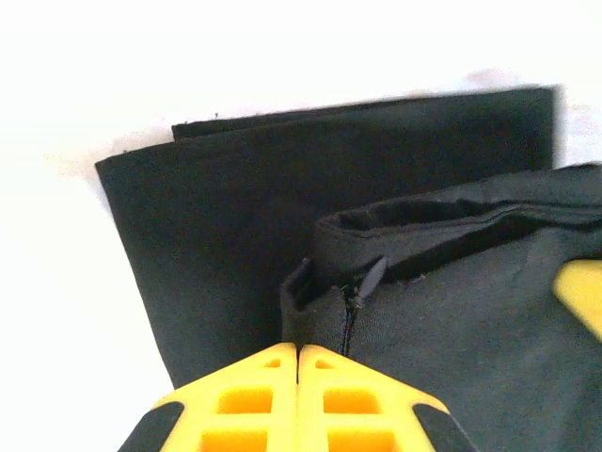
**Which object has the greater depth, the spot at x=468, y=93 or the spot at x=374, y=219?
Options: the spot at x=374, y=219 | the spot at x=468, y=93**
the spot at x=468, y=93

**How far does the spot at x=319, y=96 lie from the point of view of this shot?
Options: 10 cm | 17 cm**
17 cm

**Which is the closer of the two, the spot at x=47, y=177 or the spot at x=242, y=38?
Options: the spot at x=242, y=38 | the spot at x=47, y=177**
the spot at x=47, y=177

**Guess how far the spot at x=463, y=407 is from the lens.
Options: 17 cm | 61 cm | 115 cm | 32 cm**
17 cm

